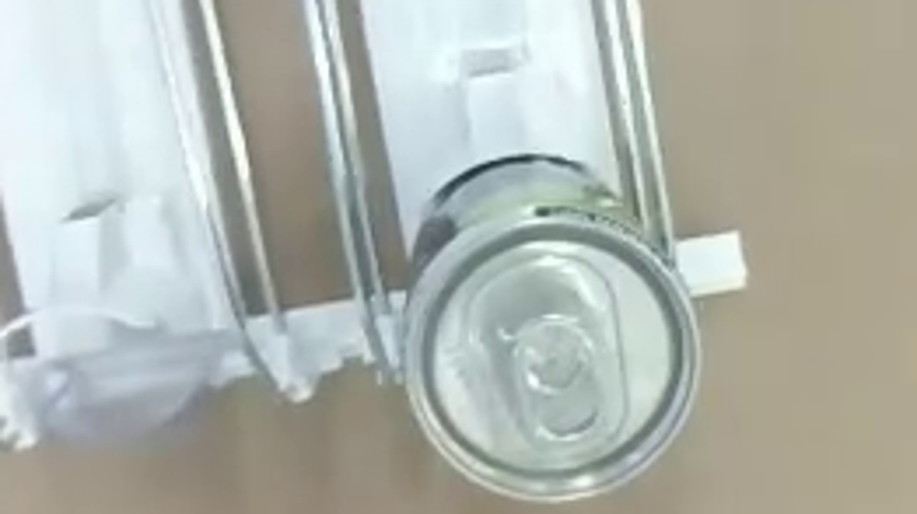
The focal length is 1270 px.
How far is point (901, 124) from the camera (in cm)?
37.9
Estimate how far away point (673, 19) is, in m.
0.370
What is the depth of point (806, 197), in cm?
38.2
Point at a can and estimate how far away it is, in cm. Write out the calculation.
Position in the image: (547, 319)
Endpoints: (407, 328), (694, 328)
Span in pixels = 694 - 407 = 287 px
Real span ≈ 5.3 cm
Distance from the camera = focal length × real span / span in pixels = 1270 × 5.3 / 287 = 23.5 cm
